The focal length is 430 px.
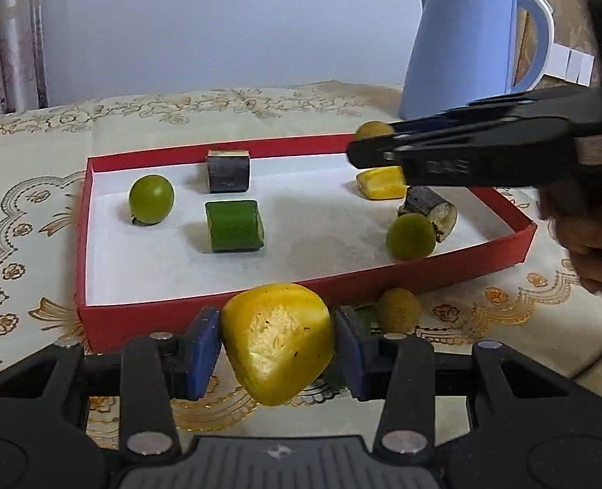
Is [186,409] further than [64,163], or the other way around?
[64,163]

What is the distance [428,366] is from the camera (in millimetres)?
92

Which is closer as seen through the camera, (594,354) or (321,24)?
(594,354)

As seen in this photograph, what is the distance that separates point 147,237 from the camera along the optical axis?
0.966 ft

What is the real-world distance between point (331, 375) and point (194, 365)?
0.404 feet

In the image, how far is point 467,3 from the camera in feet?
1.508

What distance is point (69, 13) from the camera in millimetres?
982

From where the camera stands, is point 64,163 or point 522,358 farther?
point 64,163

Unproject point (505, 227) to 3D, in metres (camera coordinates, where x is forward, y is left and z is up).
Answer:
(0.328, -0.167, 0.011)

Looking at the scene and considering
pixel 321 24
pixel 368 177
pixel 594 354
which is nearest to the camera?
pixel 594 354

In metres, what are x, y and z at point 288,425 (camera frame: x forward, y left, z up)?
(0.193, 0.005, -0.085)

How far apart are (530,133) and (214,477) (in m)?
0.179

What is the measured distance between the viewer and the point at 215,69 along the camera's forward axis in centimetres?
110.7

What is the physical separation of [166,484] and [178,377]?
0.048 metres

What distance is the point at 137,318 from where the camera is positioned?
198mm

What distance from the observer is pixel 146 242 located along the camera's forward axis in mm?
289

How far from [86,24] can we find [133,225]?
1.042m

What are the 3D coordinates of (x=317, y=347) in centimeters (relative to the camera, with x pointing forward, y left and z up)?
(14.0, -0.5, -3.4)

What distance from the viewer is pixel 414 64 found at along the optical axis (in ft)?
1.809

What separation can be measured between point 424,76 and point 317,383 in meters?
0.464

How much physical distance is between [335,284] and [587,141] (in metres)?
0.144

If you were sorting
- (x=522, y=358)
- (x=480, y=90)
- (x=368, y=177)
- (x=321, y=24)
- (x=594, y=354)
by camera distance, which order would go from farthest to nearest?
(x=321, y=24) → (x=480, y=90) → (x=368, y=177) → (x=594, y=354) → (x=522, y=358)

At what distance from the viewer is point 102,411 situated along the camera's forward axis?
180 millimetres
